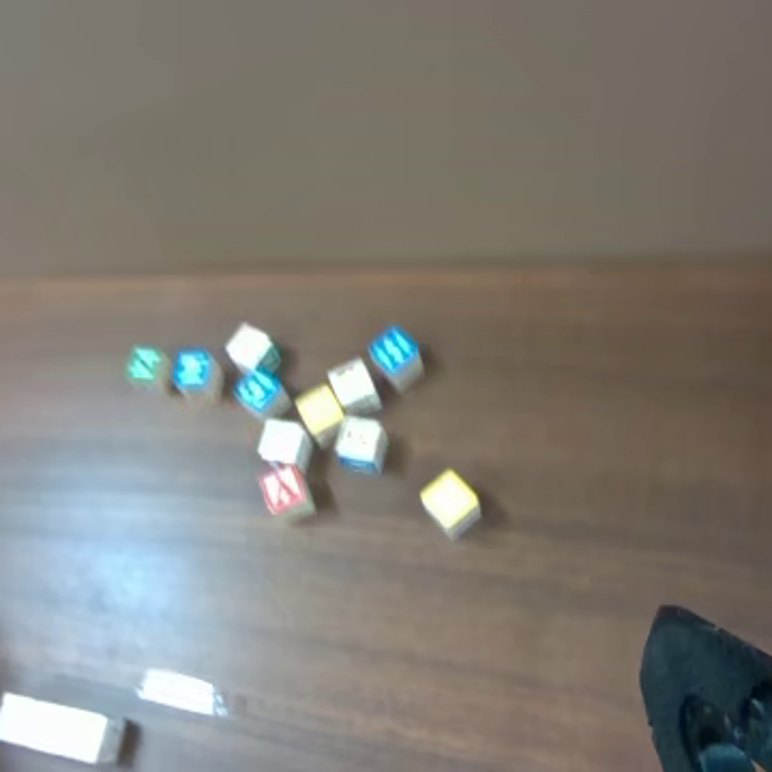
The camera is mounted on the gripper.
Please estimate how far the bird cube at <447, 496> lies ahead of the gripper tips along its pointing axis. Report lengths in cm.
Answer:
Around 34.6 cm
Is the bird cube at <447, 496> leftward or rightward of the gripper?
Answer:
Right
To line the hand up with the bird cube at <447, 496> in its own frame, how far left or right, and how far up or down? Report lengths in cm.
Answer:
9.6 cm right, 20.8 cm down
